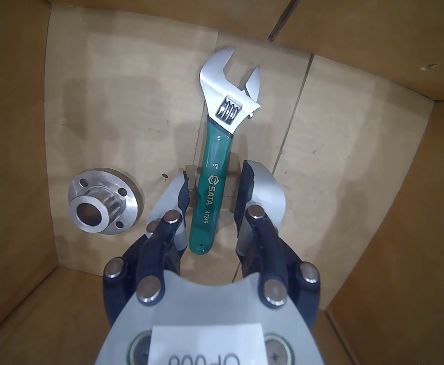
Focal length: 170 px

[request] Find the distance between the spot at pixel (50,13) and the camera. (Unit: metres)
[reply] 0.10 m
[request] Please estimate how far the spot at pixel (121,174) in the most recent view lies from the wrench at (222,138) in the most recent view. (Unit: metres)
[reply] 0.09 m
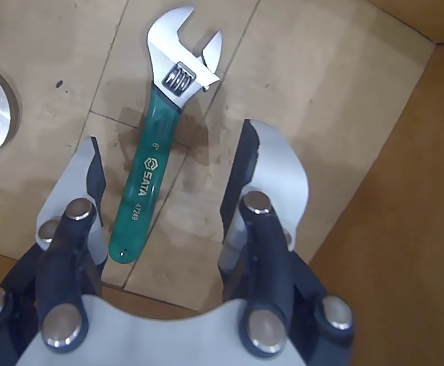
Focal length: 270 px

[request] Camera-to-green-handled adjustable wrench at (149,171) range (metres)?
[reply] 0.15 m
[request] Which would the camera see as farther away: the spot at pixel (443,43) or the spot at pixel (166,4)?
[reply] the spot at pixel (443,43)
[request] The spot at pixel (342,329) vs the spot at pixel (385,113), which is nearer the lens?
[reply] the spot at pixel (342,329)
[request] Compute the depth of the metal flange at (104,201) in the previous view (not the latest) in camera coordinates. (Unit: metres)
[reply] 0.12 m
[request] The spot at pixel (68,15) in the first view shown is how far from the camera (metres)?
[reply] 0.10 m
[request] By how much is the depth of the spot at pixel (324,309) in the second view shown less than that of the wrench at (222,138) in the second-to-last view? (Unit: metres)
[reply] 0.04 m
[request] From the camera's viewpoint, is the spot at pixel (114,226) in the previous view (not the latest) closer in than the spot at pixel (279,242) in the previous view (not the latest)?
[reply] no
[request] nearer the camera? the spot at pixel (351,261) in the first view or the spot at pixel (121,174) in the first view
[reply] the spot at pixel (121,174) in the first view
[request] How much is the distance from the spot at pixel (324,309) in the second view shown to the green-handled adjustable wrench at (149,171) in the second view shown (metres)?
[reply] 0.10 m
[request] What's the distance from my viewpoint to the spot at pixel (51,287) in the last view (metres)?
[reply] 0.06 m
